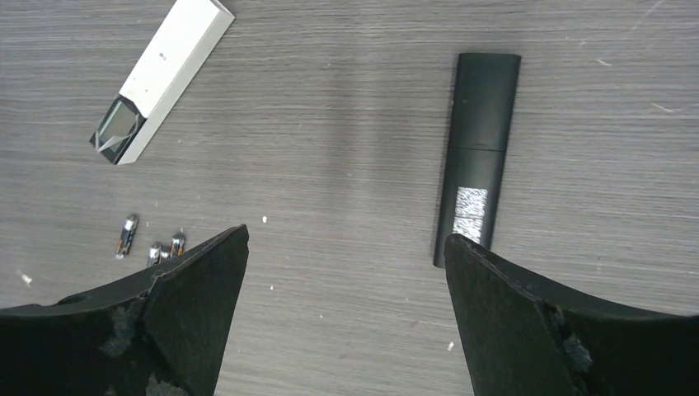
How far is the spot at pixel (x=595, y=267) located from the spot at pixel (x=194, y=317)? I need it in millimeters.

It's about 274 mm.

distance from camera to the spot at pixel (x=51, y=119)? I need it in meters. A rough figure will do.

0.31 m from the camera.

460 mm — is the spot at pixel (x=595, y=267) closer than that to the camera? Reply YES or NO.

YES

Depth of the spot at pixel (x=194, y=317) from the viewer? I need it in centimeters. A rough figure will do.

Estimated at 10 cm.

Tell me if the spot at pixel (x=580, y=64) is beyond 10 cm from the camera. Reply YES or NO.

YES

